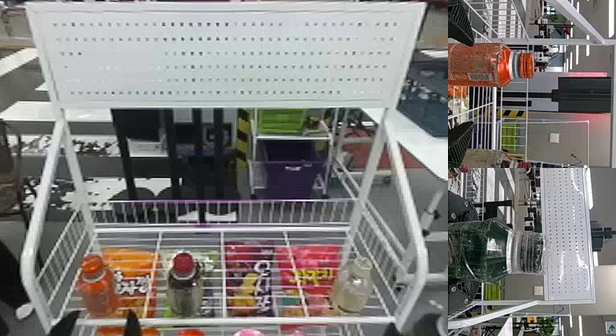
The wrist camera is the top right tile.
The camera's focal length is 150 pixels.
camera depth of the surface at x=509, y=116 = 2087 millimeters
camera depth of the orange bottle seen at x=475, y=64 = 202 millimeters
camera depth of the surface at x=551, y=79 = 2083 millimeters
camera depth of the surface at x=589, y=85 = 1377 millimeters
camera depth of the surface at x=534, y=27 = 7470 millimeters
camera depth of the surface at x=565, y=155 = 2034 millimeters
